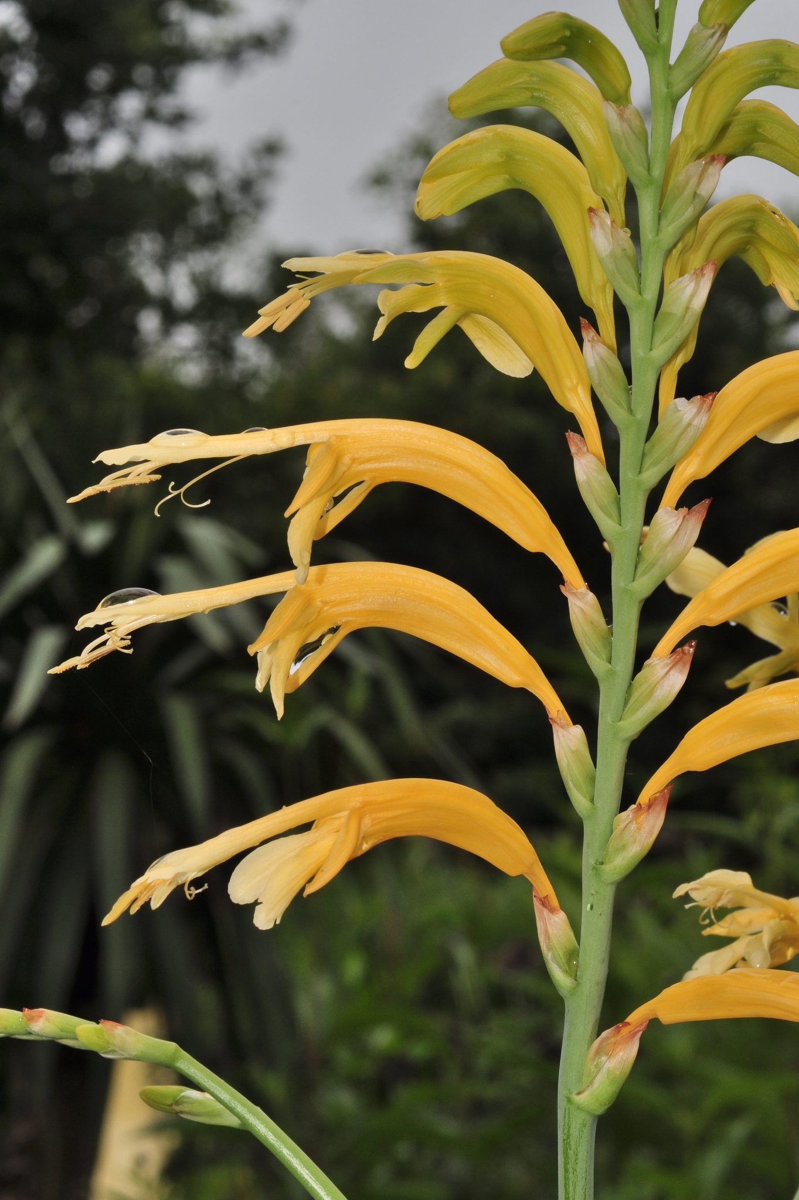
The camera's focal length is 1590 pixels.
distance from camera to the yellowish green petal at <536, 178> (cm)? 18.6 cm from the camera.
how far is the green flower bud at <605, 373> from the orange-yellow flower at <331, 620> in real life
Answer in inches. Somewhere around 1.6 in.
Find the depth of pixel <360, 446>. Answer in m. Pixel <360, 446> sits about 0.176 m away.
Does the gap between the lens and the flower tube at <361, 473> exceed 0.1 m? Yes
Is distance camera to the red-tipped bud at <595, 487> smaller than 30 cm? Yes
